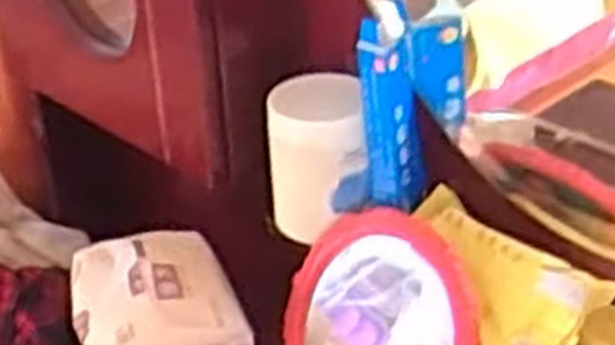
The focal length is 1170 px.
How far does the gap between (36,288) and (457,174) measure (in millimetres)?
424

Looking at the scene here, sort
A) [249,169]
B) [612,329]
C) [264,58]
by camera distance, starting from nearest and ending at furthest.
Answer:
[612,329]
[264,58]
[249,169]

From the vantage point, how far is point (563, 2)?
1.56 meters

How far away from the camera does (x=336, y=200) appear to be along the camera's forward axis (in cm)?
73.9

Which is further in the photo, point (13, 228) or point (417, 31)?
point (13, 228)

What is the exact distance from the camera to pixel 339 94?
28.99 inches

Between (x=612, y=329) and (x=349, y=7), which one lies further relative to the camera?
(x=349, y=7)

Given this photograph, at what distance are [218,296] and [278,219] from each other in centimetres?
8.1

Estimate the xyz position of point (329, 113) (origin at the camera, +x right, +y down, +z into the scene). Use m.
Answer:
(0.013, -0.036, 0.713)

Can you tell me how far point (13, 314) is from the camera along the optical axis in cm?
97.0

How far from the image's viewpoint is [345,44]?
755 mm

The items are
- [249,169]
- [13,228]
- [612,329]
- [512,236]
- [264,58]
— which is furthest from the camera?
[13,228]

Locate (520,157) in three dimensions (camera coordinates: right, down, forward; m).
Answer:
(0.133, -0.009, 0.731)

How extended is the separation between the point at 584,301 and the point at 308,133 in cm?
19.3

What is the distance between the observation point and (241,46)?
78.9cm

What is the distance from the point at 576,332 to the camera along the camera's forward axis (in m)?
0.63

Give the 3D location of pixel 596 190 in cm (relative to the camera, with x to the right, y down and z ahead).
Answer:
(17.9, 1.1, 72.7)

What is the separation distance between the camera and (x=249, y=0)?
76.3cm

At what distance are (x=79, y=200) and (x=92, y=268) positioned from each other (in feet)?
0.82

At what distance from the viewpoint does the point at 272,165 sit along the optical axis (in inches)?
29.04

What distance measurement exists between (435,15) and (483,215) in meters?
0.12

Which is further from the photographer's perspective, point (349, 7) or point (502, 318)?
point (349, 7)
